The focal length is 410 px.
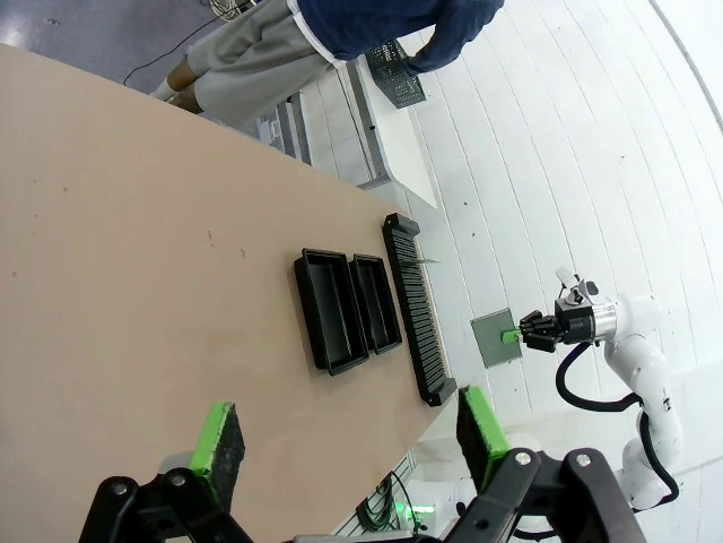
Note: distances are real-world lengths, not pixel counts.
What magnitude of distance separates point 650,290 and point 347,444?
1.752m

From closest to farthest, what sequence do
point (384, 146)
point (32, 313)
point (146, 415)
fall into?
point (32, 313)
point (146, 415)
point (384, 146)

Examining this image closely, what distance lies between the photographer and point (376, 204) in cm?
100.0

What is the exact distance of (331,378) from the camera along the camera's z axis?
614mm

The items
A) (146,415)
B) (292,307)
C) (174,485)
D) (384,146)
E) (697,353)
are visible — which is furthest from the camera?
(697,353)

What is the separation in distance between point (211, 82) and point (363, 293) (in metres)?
0.921

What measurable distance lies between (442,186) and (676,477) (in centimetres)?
202.4

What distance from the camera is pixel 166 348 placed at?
36.0cm

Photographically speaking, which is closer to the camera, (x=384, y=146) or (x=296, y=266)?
(x=296, y=266)

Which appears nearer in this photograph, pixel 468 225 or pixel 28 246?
pixel 28 246

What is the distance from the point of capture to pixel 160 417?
329mm

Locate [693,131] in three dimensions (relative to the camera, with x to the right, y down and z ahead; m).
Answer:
(1.747, -0.762, 1.525)

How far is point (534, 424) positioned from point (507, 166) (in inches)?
52.95

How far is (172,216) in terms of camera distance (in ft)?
1.336

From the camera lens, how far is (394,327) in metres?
0.838

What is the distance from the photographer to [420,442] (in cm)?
215.0

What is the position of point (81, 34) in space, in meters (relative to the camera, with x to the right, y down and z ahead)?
(-1.155, -1.007, 1.190)

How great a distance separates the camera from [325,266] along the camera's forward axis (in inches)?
26.87

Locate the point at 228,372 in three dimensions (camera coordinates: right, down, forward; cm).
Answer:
(-14.5, 10.5, 42.7)

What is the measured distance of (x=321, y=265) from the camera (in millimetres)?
669

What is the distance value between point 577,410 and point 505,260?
854mm

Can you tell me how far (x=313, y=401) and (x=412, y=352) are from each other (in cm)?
43.4

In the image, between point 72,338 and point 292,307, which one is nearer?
point 72,338
